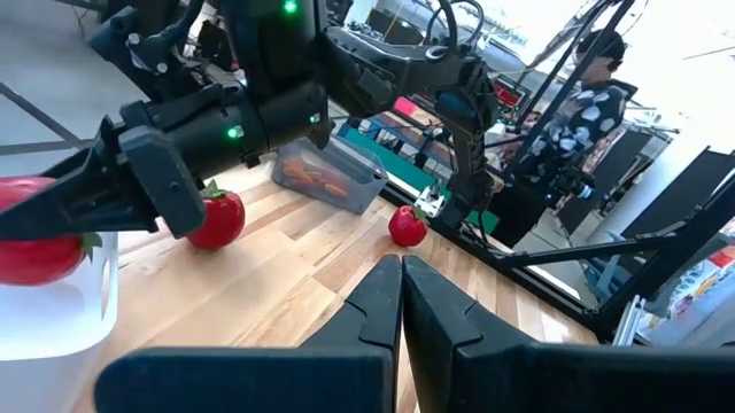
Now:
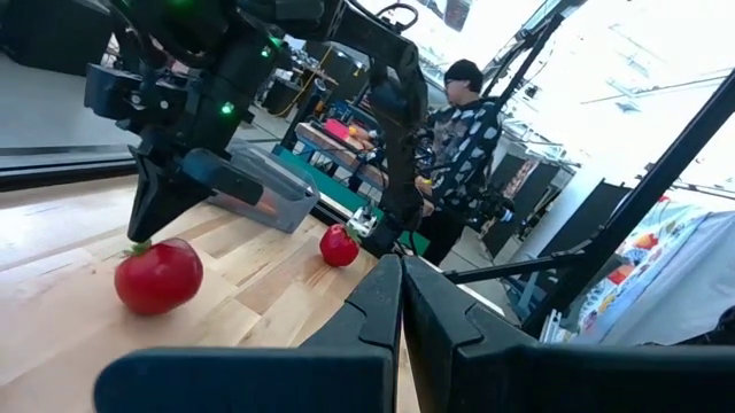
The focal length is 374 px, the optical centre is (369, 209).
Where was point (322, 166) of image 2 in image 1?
[387, 143]
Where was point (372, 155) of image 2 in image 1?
[439, 131]
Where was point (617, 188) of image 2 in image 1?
[725, 157]
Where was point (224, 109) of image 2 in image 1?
moved
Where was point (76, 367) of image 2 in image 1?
[189, 334]
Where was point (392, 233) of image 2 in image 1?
[460, 213]
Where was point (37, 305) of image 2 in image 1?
[157, 281]
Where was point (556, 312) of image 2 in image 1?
[639, 298]
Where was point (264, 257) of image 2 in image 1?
[337, 238]
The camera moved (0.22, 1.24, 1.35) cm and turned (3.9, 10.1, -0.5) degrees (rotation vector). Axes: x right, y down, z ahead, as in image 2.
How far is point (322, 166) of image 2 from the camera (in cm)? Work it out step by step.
Same point in image 1: (387, 143)
Lens distortion: small
Without the rotation = (387, 143) rotated by (-3.9, -10.1, 0.5) degrees = (321, 169)
Parallax in y = 169 - 166 = 3 px, too small to triangulate
Estimated depth ≈ 187.3 cm
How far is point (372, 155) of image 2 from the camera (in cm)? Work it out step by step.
Same point in image 1: (439, 131)
Lens distortion: small
Without the rotation = (439, 131) rotated by (-3.9, -10.1, 0.5) degrees = (372, 159)
Parallax in y = 159 - 155 = 4 px, too small to triangulate
Estimated depth ≈ 187.0 cm
